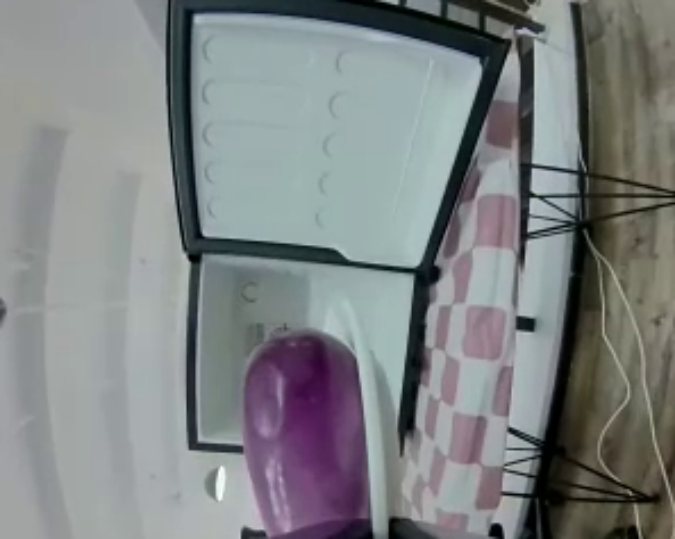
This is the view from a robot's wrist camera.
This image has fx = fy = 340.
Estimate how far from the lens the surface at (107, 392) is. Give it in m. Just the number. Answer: 3.32
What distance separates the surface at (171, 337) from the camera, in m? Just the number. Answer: 3.99
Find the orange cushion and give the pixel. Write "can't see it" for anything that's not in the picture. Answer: can't see it
